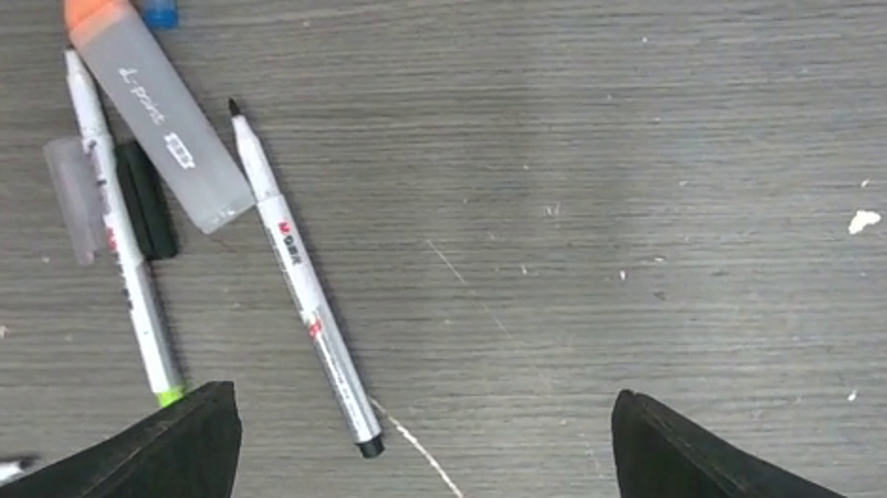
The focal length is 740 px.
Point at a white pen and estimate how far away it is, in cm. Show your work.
Pixel: (272, 208)
Edges: (228, 103), (374, 455)
Size in the image = √((374 - 228)² + (455 - 103)²) = 381 px
Physical size ≈ 13.4 cm
Distance = focal length × physical size / size in the image = 740 × 13.4 / 381 = 26.0 cm
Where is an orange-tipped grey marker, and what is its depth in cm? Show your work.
Pixel: (125, 61)
Edges: (113, 103), (170, 66)
Size in the image = √((170 - 113)² + (103 - 66)²) = 68 px
Physical size ≈ 2.3 cm
Distance = focal length × physical size / size in the image = 740 × 2.3 / 68 = 25.0 cm
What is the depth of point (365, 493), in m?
0.28
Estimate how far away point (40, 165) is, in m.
0.26
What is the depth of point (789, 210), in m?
0.25
